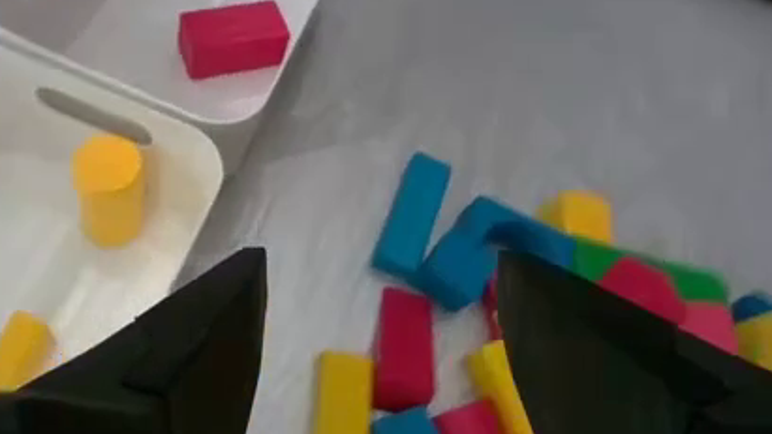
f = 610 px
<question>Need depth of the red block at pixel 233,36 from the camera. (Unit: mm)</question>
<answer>356 millimetres</answer>
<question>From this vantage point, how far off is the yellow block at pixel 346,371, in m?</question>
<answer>0.30 metres</answer>
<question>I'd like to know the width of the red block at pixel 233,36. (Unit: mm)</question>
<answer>38 millimetres</answer>
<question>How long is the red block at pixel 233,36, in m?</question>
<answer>0.06 metres</answer>
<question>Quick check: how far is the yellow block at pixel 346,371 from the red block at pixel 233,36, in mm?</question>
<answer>196 millimetres</answer>
